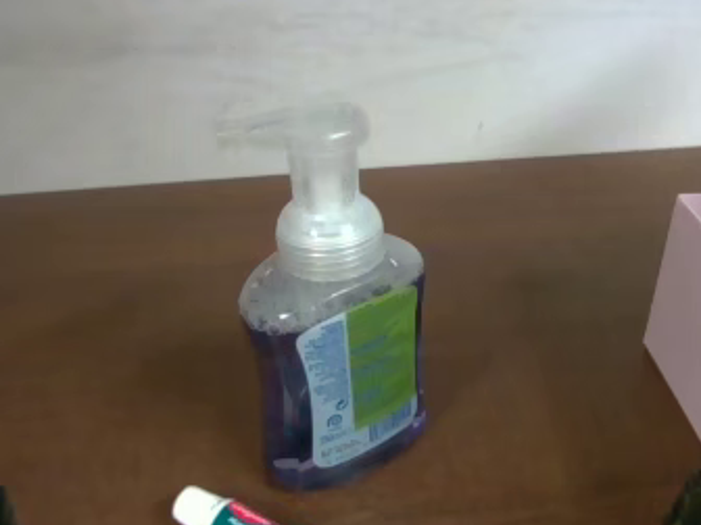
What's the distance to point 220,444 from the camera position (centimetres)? 33.3 cm
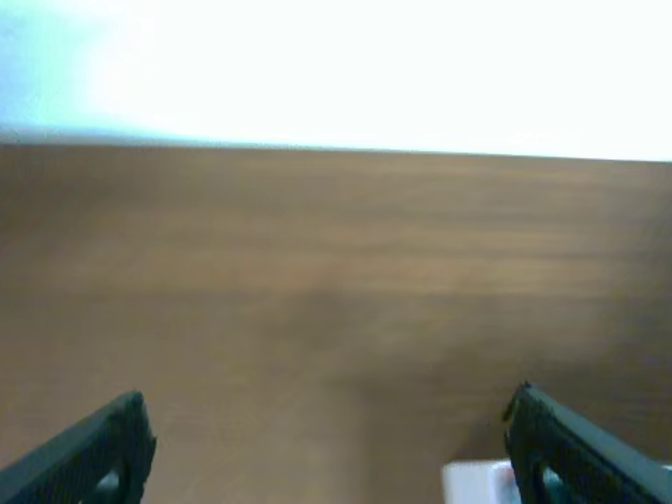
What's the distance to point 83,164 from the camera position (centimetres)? 41.7 cm
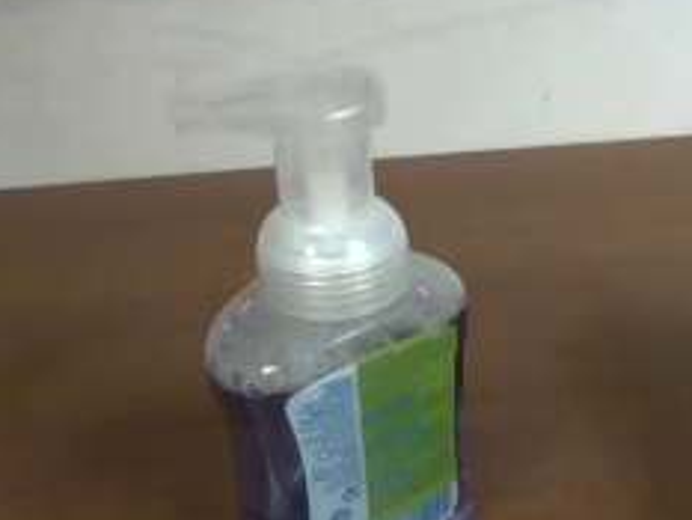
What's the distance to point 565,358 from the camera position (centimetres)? 41.8 cm
